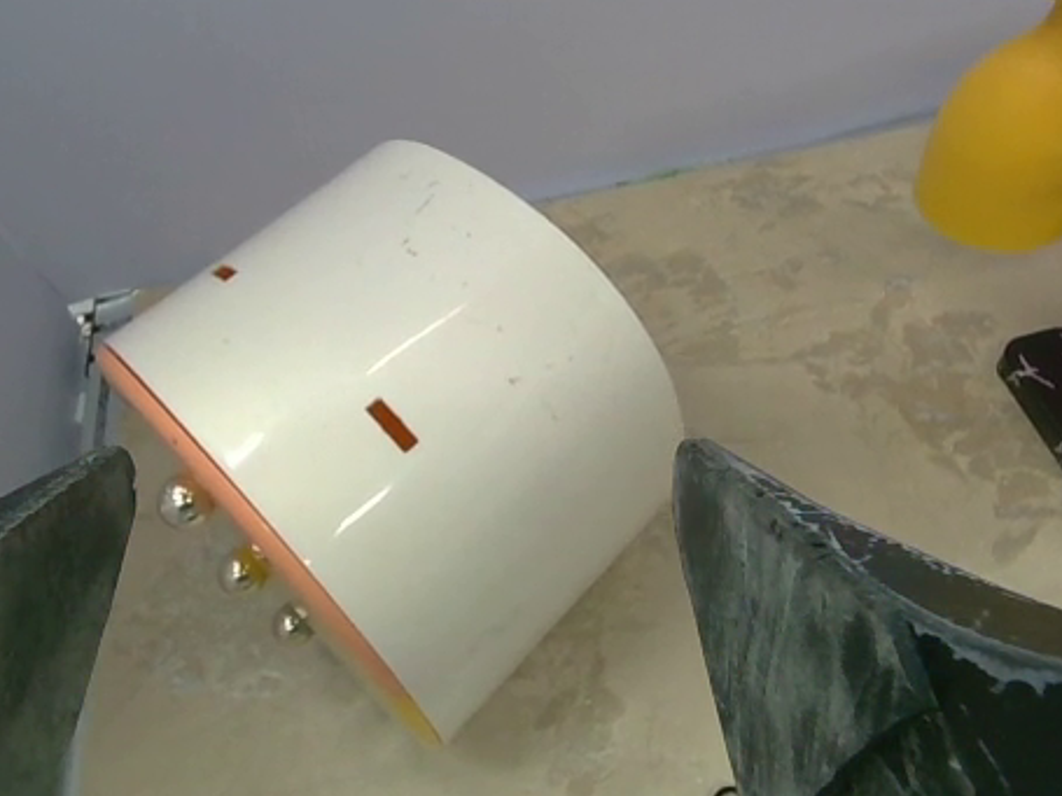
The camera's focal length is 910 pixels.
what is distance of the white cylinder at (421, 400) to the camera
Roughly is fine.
0.34 meters
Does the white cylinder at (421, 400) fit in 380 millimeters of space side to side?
yep
